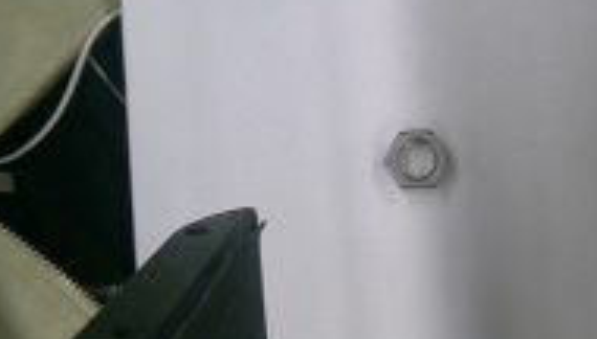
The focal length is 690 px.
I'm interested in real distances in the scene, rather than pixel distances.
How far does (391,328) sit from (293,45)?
0.110m

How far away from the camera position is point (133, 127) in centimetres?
26.5

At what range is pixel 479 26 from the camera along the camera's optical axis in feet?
0.818

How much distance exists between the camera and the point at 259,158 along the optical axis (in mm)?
257

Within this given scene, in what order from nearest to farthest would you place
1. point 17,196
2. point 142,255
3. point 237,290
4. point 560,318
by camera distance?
point 237,290, point 560,318, point 142,255, point 17,196

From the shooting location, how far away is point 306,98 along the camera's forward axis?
256 millimetres

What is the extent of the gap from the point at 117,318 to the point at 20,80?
0.251 metres

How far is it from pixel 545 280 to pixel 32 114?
211 millimetres

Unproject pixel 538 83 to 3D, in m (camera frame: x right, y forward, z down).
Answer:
(0.089, 0.244, -0.032)

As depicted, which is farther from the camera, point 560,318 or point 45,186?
point 45,186

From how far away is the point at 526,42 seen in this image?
246 millimetres

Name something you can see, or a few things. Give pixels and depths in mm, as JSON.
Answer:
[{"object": "nut", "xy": [419, 161], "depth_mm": 247}]

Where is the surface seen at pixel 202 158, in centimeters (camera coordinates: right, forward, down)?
(-3.3, 26.0, -0.4)

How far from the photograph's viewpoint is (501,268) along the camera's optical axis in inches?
9.45

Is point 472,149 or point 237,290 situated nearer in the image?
point 237,290

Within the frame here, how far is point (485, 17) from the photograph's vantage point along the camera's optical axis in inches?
9.82

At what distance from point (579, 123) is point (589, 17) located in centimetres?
4.1

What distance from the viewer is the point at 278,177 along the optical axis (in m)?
0.255
